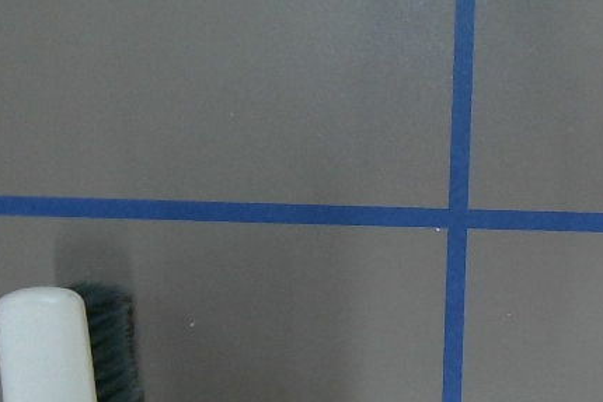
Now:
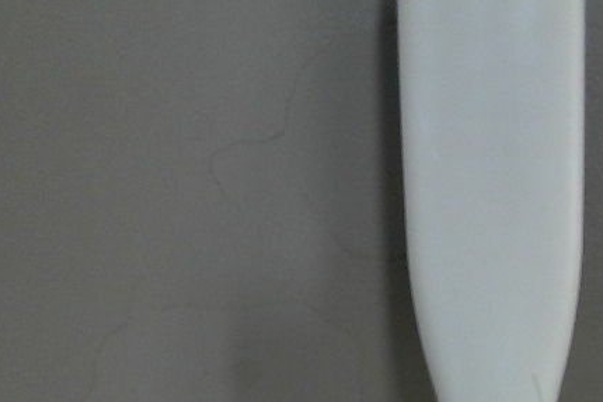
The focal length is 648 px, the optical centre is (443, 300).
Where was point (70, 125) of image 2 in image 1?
out of view
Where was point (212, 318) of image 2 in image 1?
out of view
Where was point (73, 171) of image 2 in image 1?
out of view
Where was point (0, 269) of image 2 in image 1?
out of view
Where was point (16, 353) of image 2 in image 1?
out of view
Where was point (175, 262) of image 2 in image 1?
out of view
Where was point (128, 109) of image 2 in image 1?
out of view
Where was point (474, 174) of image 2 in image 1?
out of view
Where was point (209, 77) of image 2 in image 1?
out of view
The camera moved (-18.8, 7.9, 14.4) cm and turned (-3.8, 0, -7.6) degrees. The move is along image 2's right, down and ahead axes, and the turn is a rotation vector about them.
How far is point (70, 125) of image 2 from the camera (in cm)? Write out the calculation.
In image 1: out of view, so can't triangulate
Depth by eye ≈ 19.0 cm
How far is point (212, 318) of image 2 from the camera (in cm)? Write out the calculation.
In image 1: out of view, so can't triangulate
Depth by eye ≈ 19.5 cm
